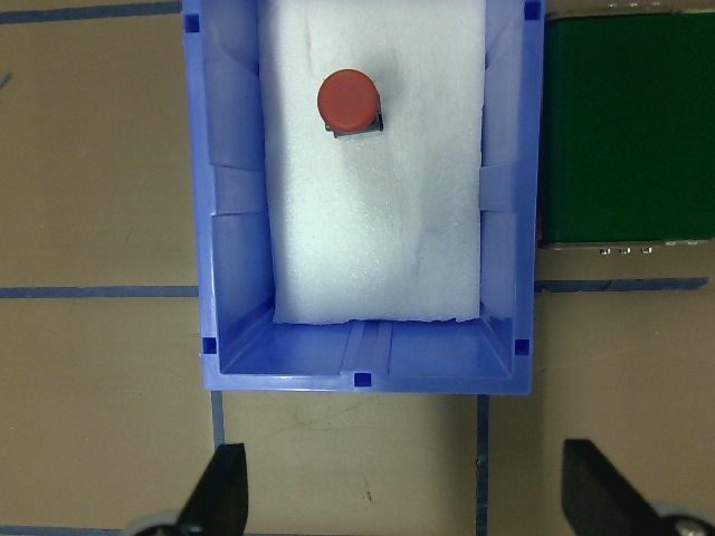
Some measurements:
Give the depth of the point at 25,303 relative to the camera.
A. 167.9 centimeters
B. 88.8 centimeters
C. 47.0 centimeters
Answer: C.
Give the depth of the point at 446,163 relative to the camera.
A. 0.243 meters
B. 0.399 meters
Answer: B.
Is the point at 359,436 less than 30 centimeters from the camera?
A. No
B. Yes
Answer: A.
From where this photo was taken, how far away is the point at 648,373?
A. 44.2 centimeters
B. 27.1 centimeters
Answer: A.
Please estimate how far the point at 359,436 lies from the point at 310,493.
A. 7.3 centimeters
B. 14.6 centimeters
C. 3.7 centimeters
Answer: A.
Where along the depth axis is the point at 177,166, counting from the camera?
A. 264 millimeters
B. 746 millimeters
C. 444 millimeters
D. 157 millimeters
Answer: C.
